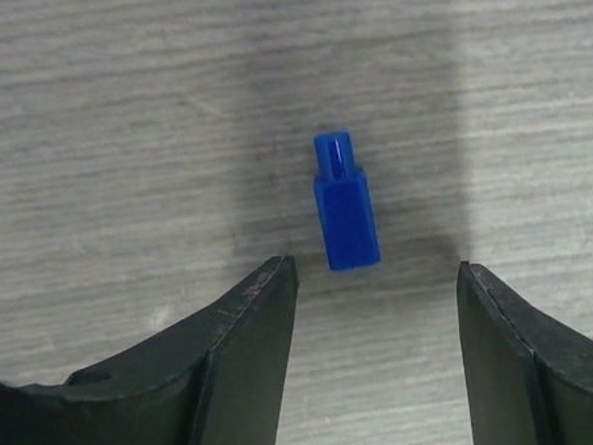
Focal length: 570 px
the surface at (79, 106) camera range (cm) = 14.3
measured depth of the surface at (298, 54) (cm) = 13.7
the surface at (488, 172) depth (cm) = 14.2
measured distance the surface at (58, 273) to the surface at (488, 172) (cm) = 11.4
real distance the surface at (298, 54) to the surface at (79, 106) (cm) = 5.4
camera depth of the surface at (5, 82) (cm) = 14.2
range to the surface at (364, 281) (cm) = 15.3
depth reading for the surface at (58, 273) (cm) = 15.6
